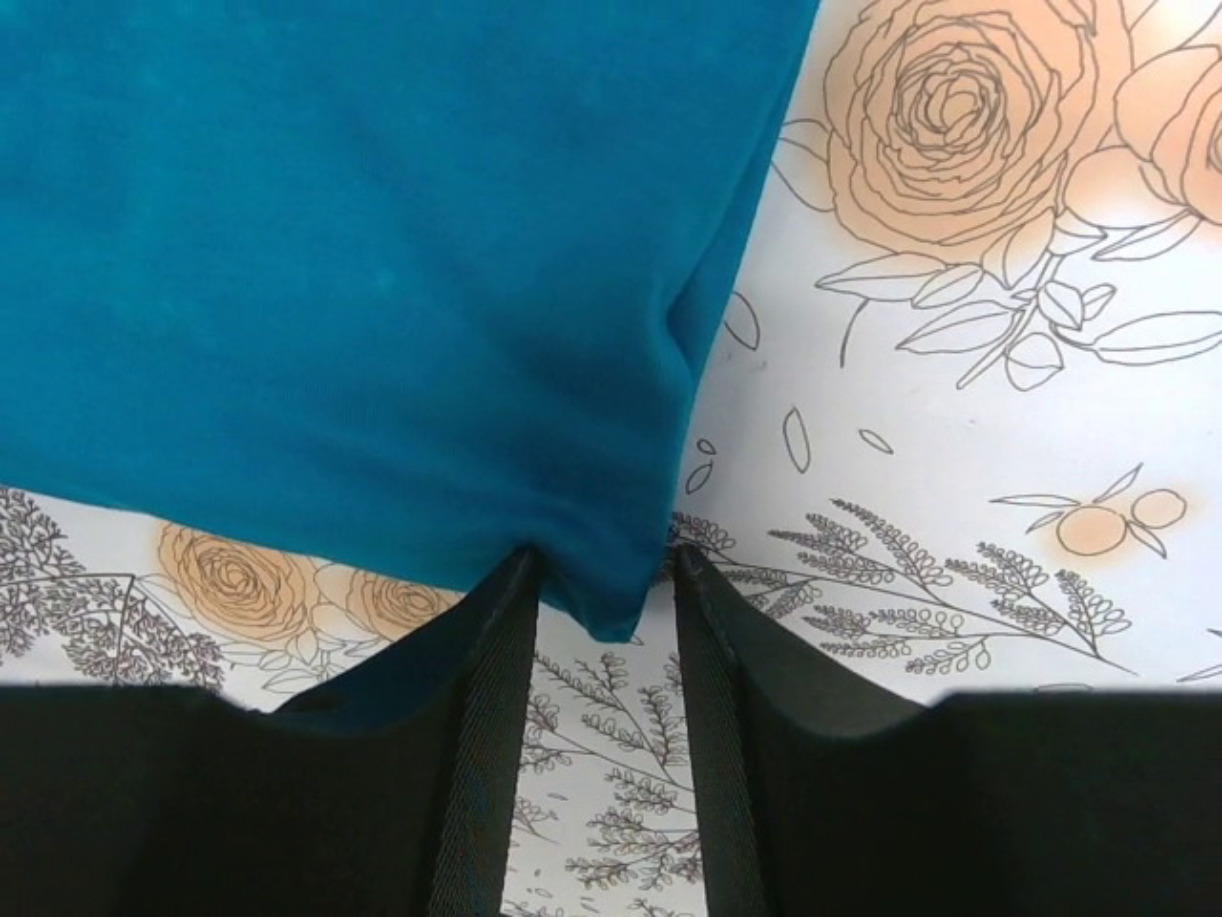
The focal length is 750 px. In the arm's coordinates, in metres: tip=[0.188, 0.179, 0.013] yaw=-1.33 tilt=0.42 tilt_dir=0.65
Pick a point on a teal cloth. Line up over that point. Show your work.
Teal cloth: at (367, 276)
Going straight down, the gripper lands at: (604, 563)
Gap right in the image ≈ -0.042 m
Gap up in the image ≈ 0.056 m
Image right, in the arm's axes = (cos(yaw), sin(yaw)) = (cos(-1.33), sin(-1.33)) = (0.238, -0.971)
Image up, in the arm's axes = (-sin(yaw), cos(yaw)) = (0.971, 0.238)
Move = gap right × image right + gap up × image up = -0.042 × (0.238, -0.971) + 0.056 × (0.971, 0.238) = (0.044, 0.054) m
Target = tip + move = (0.188, 0.179) + (0.044, 0.054) = (0.232, 0.233) m
Length of the move = √(0.044² + 0.054²) = 0.070 m
Lined up before the move (within 0.02 m)? 0.070 ≥ 0.02, so no
